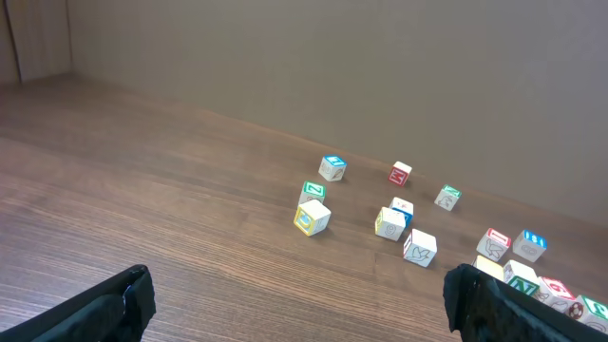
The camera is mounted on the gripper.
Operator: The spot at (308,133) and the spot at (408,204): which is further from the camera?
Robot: The spot at (308,133).
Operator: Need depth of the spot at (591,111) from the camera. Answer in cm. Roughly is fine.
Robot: Approximately 54 centimetres.
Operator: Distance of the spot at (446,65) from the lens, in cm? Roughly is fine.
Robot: Approximately 53 centimetres.
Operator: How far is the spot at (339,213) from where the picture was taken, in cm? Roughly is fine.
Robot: Approximately 44 centimetres.
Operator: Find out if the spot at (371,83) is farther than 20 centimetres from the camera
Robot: Yes.
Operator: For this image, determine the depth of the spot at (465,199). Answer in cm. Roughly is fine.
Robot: Approximately 58 centimetres.
